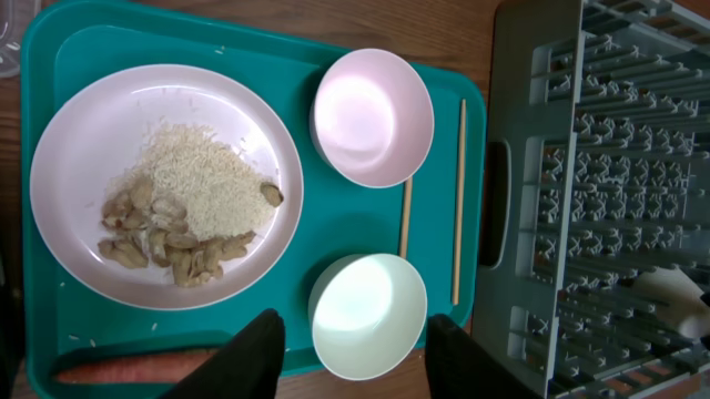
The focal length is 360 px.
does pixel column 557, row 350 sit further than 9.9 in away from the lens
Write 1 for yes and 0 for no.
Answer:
1
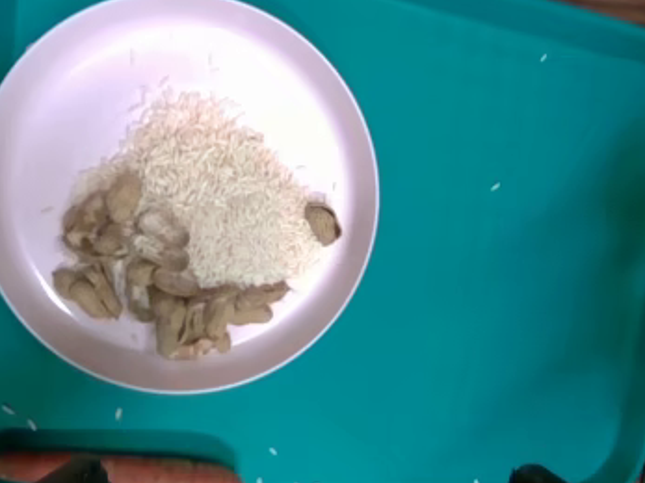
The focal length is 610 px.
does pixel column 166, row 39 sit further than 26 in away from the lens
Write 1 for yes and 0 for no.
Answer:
0
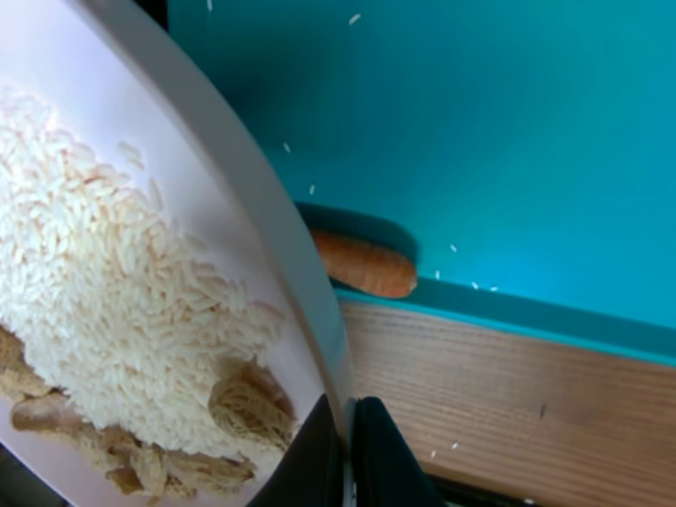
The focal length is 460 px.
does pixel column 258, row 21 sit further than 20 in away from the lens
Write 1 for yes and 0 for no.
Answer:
0
